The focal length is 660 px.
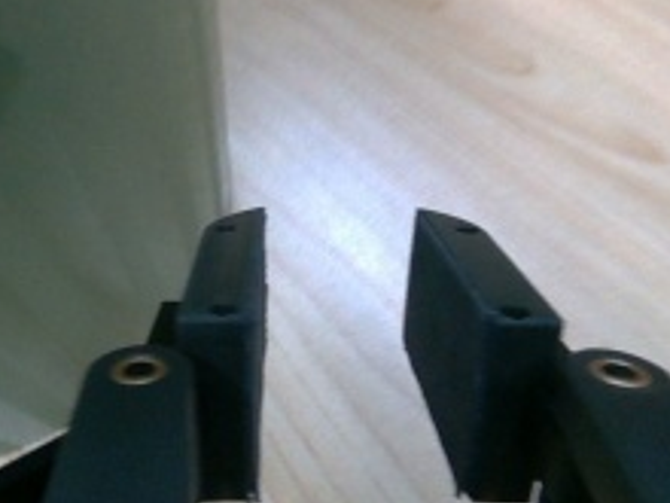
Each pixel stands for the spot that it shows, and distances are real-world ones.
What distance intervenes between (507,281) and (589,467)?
2.6 centimetres

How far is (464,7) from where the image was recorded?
0.244 metres

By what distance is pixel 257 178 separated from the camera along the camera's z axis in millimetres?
206

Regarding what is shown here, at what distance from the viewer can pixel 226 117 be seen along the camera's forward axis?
0.716ft

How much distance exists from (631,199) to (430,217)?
125mm

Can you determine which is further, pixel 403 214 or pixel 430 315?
pixel 403 214

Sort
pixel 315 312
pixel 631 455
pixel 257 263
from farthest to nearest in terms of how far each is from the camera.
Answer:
pixel 315 312 → pixel 257 263 → pixel 631 455

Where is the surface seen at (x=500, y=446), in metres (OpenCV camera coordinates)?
(0.019, 0.023, 0.081)

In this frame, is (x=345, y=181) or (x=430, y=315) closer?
(x=430, y=315)

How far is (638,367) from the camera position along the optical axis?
0.074 m

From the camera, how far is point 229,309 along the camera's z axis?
75 mm

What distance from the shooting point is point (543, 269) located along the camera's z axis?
0.191 metres

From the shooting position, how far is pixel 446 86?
0.225m

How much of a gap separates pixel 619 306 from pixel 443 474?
68mm

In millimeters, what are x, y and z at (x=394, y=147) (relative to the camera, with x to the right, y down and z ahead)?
(18, -33, 212)

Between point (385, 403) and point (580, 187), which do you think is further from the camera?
point (580, 187)

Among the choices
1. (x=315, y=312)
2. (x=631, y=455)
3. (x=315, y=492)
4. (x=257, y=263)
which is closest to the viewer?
(x=631, y=455)

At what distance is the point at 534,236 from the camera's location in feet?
0.646

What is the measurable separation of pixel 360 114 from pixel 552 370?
155 mm

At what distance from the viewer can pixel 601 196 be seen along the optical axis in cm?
20.3

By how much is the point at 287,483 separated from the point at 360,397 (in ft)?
0.093

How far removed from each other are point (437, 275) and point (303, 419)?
8.9 centimetres

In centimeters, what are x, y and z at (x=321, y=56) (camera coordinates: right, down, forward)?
(-0.5, -6.9, 23.2)
